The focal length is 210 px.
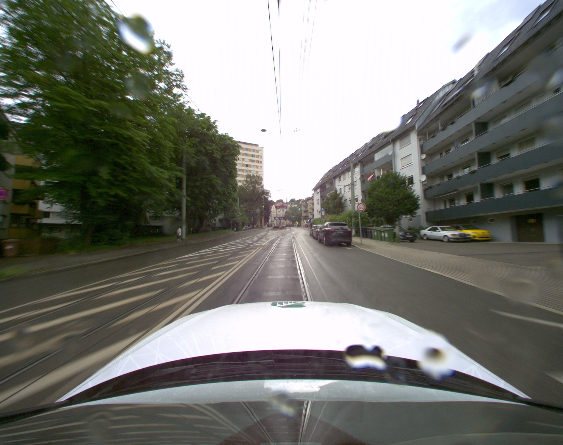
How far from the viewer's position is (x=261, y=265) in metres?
8.00

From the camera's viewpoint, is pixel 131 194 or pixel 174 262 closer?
pixel 174 262

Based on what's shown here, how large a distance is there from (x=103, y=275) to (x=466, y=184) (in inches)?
1047

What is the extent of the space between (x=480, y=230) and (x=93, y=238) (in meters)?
29.8

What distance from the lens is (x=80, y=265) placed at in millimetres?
9236

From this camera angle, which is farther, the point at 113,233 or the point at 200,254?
the point at 113,233

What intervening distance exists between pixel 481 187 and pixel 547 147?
5.15m

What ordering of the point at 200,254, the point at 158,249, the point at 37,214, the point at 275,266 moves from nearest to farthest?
the point at 275,266, the point at 200,254, the point at 158,249, the point at 37,214

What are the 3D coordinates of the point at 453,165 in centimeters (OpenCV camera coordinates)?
(1776, -584, 2229)

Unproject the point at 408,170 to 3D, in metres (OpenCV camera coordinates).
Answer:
(16.03, -6.58, 27.39)

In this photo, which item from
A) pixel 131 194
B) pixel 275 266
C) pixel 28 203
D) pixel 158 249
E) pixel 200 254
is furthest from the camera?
pixel 28 203

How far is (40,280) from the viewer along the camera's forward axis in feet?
22.7

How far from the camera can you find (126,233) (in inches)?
668

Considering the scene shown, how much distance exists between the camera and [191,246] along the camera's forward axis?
52.8 ft

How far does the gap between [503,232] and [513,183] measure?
4.01 m

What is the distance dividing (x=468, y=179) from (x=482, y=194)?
189 centimetres

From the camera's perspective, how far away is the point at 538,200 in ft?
45.6

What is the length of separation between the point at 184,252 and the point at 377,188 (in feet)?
66.2

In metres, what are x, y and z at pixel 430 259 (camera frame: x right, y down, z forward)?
(5.86, 1.52, 8.49)

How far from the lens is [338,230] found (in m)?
14.3

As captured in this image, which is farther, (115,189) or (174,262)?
(115,189)

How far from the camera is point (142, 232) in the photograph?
37508 millimetres

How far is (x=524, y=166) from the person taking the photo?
14.7 meters
